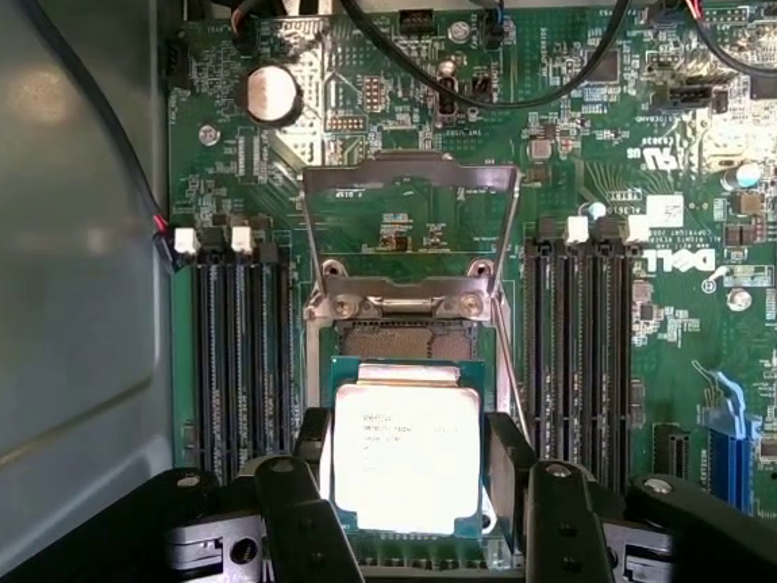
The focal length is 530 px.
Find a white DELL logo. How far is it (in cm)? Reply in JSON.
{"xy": [693, 261], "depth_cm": 19.3}
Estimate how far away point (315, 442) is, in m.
0.124
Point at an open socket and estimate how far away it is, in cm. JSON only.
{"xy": [410, 337], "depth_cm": 19.5}
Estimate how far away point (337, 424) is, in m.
0.143
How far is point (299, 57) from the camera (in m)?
0.200
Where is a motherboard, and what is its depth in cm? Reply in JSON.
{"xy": [587, 108], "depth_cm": 19.5}
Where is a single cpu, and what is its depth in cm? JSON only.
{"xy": [407, 455], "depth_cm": 14.1}
